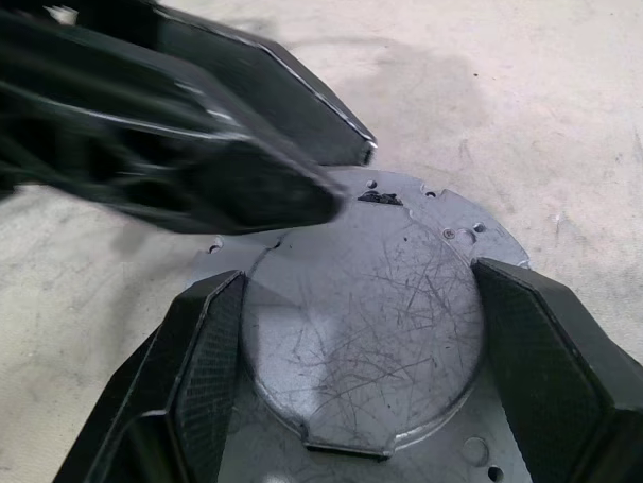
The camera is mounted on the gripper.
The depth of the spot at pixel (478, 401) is 3 inches.
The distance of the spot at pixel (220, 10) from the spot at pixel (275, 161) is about 8 inches.
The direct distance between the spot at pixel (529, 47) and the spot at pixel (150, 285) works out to 8 inches.
